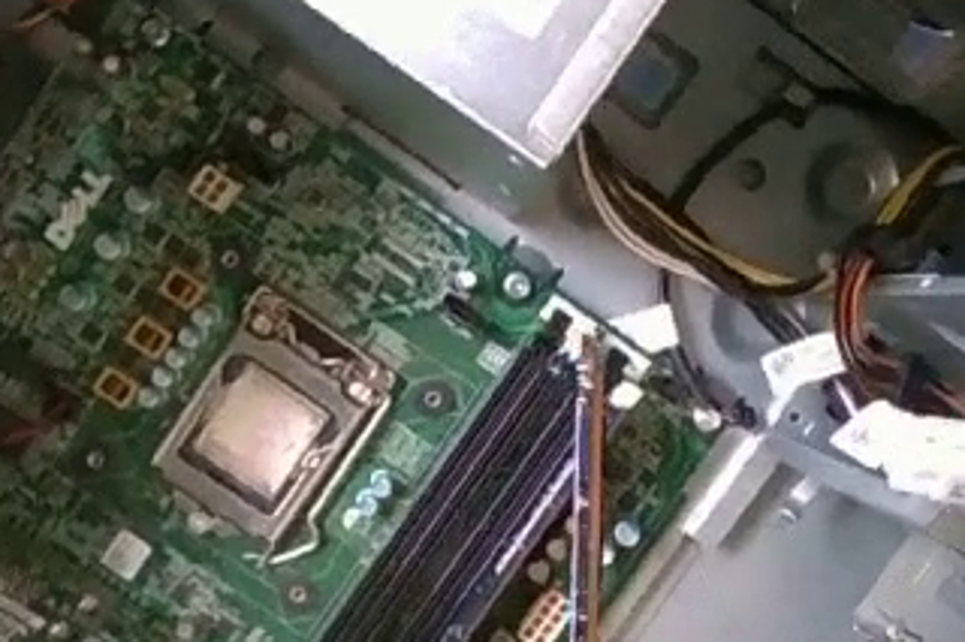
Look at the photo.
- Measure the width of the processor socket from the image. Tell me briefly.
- roughly 0.049 m
